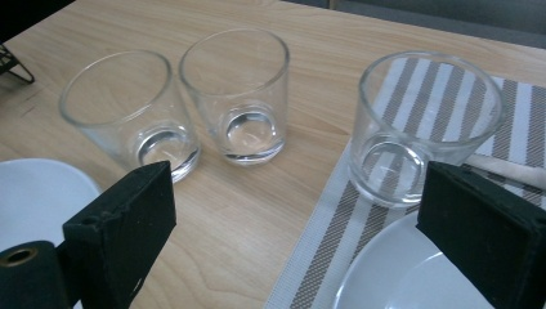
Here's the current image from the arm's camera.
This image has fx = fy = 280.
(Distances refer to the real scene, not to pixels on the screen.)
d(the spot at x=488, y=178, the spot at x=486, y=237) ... 18cm
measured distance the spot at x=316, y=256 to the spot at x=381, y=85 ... 12cm
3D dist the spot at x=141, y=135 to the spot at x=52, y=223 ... 11cm
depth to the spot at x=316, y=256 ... 19cm
